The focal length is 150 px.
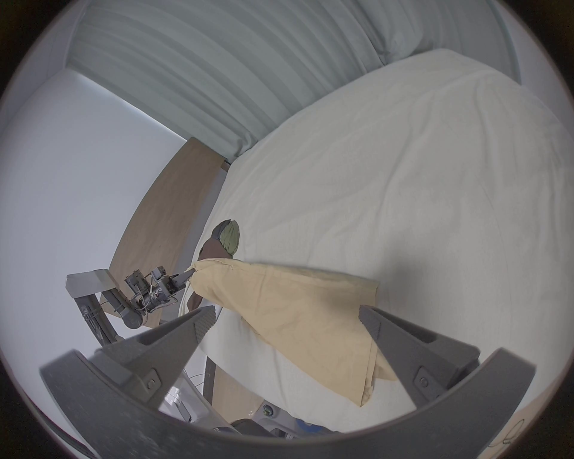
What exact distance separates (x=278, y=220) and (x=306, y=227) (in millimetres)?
124

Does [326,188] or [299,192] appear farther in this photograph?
[299,192]

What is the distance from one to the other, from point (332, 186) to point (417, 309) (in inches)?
13.42

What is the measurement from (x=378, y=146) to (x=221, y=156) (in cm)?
141.7

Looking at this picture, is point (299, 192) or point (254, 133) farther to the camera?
point (254, 133)

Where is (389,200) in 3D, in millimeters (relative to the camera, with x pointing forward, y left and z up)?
(278, -209, 61)

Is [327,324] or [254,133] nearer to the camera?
[327,324]

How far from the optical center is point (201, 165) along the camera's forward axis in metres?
1.19

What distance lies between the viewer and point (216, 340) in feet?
1.46

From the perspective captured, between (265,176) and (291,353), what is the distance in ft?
2.32

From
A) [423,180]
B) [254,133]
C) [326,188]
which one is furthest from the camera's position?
[254,133]

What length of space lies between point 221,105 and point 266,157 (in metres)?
0.65

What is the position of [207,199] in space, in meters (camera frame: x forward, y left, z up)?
(1.192, 0.655, 0.251)

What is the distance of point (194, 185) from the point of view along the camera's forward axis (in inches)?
43.64

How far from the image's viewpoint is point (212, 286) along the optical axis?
33.8cm

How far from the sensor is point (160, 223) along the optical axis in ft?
2.85

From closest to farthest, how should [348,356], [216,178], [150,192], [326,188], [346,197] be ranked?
[348,356] < [346,197] < [326,188] < [150,192] < [216,178]

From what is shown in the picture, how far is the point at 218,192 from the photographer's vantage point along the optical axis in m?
1.29

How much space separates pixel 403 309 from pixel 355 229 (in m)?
0.18

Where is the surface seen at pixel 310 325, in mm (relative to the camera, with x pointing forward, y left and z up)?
(219, -38, -150)

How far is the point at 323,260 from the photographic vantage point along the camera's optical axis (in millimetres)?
333

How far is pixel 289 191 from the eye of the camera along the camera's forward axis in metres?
0.54

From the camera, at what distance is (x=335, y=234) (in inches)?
13.26
